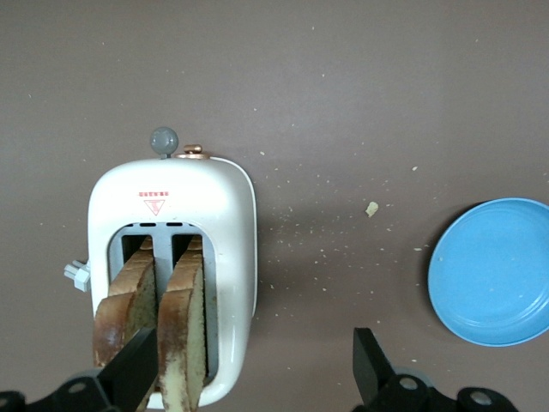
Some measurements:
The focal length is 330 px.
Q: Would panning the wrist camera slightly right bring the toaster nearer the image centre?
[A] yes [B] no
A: B
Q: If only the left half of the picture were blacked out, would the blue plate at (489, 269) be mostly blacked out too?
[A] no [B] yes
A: A
